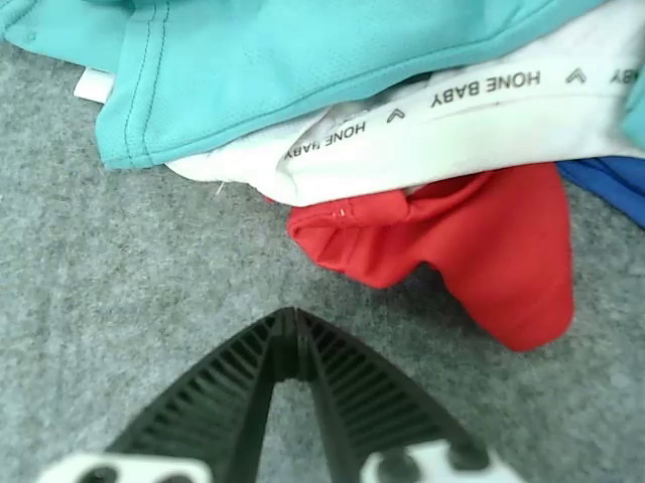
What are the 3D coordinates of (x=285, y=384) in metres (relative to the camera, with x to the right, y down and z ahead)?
(-0.011, 0.045, 0.145)

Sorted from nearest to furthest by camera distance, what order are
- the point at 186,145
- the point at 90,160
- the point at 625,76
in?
the point at 625,76 → the point at 186,145 → the point at 90,160

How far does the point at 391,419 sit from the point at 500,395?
0.072 meters

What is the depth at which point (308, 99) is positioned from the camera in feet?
0.417

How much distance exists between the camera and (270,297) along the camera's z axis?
0.154 meters

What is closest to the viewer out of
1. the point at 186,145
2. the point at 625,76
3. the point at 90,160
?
the point at 625,76

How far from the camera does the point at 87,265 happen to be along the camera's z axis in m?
0.159

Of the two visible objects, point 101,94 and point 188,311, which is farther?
point 101,94

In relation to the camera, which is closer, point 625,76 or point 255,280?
point 625,76

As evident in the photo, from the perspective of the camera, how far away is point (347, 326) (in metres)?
0.151

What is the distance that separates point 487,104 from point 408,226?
40 mm

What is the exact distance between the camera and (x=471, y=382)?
0.145 meters

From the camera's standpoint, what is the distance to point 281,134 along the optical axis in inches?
5.40

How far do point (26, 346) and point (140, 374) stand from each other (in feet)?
0.132

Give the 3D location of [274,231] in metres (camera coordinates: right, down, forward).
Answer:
(-0.016, -0.004, 0.160)

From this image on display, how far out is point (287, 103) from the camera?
12.9 centimetres

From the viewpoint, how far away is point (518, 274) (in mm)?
127

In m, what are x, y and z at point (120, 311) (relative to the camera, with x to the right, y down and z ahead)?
(-0.067, 0.023, 0.154)

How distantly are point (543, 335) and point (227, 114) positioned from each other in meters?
0.115

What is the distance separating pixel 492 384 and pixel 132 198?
0.138 meters

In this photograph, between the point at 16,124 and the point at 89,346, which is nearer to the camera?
the point at 89,346

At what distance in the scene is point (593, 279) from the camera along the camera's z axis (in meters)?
0.153

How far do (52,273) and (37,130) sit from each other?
57mm
